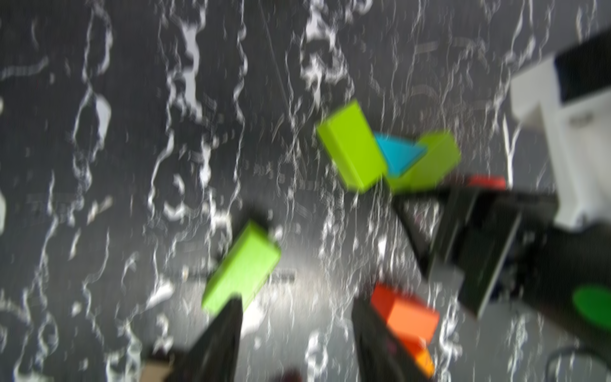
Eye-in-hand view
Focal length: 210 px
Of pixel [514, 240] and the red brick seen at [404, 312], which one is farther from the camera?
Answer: The red brick seen at [404, 312].
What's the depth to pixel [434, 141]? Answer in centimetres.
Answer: ~18.5 cm.
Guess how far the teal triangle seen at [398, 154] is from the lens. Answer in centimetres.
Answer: ~17.7 cm.
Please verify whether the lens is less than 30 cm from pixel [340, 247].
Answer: Yes.
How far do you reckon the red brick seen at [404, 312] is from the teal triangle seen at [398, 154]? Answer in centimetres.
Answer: ~13.5 cm.
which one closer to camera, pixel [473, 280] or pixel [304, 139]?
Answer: Pixel [473, 280].
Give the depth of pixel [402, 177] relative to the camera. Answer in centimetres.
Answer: ~17.9 cm.
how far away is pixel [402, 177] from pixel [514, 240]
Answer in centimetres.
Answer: ~8.4 cm.
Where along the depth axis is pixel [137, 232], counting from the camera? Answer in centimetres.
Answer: ~15.9 cm.
